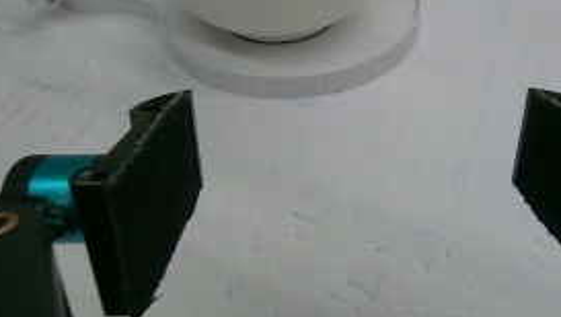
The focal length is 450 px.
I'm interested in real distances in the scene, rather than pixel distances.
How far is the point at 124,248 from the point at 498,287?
14.2 cm

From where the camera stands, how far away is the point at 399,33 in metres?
0.256

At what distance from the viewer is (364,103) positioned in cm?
23.7

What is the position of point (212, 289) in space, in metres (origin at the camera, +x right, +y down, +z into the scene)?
(-0.025, 0.050, 0.175)

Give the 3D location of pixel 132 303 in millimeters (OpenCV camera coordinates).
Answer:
(-26, 25, 82)

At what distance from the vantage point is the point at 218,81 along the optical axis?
252 millimetres

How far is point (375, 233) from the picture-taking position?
0.184 metres

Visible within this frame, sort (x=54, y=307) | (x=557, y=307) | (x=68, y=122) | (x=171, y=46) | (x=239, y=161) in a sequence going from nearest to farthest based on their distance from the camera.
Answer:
(x=54, y=307) → (x=557, y=307) → (x=239, y=161) → (x=68, y=122) → (x=171, y=46)

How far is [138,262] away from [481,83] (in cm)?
21.9

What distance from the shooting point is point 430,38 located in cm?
27.2

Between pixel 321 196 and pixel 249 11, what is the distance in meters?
0.095

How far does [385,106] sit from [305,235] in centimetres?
8.9

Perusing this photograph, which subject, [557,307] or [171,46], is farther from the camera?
[171,46]

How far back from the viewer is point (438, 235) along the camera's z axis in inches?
7.11

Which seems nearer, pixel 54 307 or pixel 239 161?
pixel 54 307

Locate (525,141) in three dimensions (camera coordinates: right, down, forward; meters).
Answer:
(0.058, -0.004, 0.101)

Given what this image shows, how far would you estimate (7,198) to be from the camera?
0.083 metres

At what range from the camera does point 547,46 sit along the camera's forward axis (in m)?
0.259

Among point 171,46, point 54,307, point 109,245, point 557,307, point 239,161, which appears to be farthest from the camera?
point 171,46

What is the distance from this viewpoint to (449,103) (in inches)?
9.12

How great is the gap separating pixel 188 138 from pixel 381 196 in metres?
0.109

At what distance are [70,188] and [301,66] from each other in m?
0.181

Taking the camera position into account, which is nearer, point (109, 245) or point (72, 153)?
point (109, 245)
